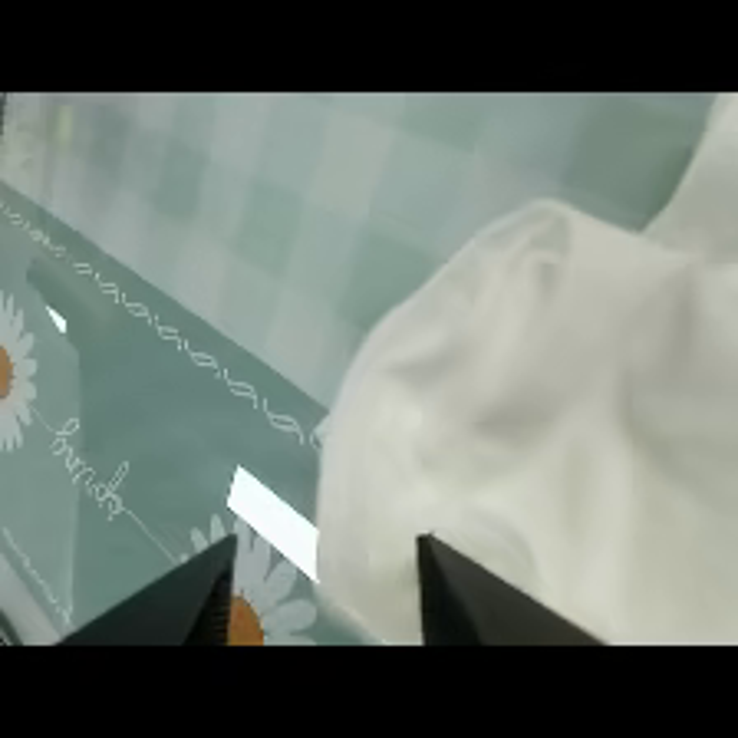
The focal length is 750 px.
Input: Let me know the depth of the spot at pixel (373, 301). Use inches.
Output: Approximately 12.8 in.
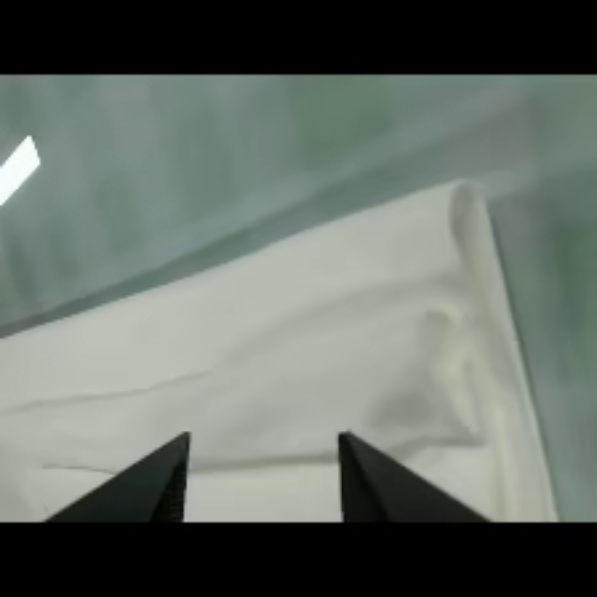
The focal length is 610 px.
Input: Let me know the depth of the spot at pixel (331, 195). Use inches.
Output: Approximately 8.6 in.
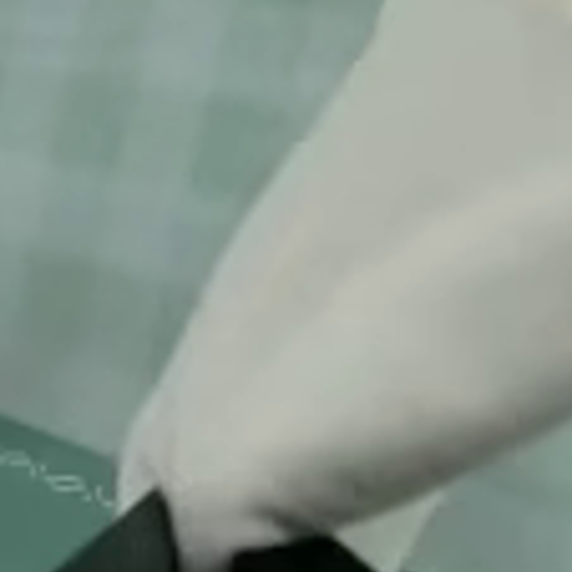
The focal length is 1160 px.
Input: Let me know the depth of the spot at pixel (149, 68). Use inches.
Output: Approximately 19.2 in.
